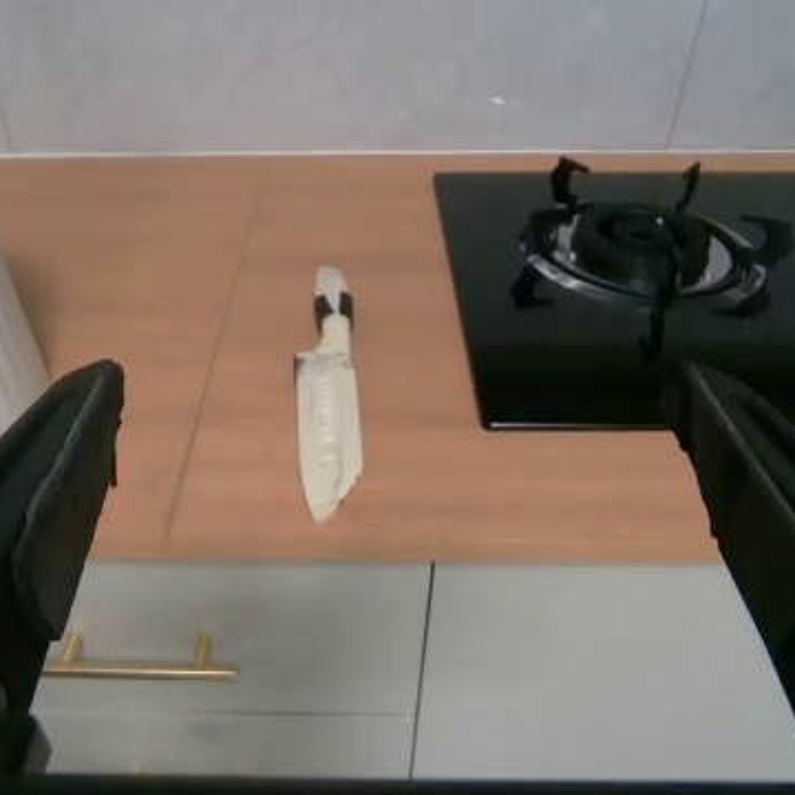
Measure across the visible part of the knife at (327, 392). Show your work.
Actual size ≈ 4.2 cm
Endpoints: (296, 395), (358, 391)
Apparent size = √((358 - 296)² + (395 - 391)²) = 62 px
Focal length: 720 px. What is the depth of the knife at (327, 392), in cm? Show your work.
Distance = focal length × actual size / apparent size = 720 × 4.2 / 62 = 48.8 cm
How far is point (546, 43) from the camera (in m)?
0.800
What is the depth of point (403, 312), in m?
0.600
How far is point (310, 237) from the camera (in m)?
0.705
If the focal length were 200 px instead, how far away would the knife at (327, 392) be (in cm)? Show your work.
Distance = focal length × actual size / apparent size = 200 × 4.2 / 62 = 13.5 cm
